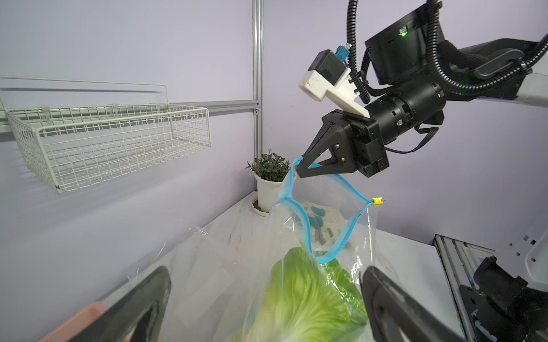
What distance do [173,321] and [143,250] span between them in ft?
0.700

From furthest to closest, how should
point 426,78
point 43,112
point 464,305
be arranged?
point 464,305, point 43,112, point 426,78

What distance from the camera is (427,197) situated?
0.662 metres

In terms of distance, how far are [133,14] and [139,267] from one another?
57.8 cm

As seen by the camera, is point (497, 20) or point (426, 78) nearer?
point (426, 78)

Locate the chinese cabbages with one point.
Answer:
[308, 302]

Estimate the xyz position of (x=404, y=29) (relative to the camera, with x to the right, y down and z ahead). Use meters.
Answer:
(0.166, -0.160, 0.235)

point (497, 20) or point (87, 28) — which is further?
point (497, 20)

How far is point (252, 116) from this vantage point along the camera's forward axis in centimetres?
86.1

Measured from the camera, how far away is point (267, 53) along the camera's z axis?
78.9 cm

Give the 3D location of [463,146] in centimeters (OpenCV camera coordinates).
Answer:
(58.8, -6.4, 58.0)

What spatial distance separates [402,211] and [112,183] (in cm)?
90.0

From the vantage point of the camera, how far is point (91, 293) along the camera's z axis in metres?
0.440

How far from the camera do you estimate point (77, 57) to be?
1.144 ft

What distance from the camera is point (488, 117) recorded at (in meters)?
0.539

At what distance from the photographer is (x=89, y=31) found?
14.04 inches

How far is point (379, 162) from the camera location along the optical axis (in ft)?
0.821

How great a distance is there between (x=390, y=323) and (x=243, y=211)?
2.388 feet
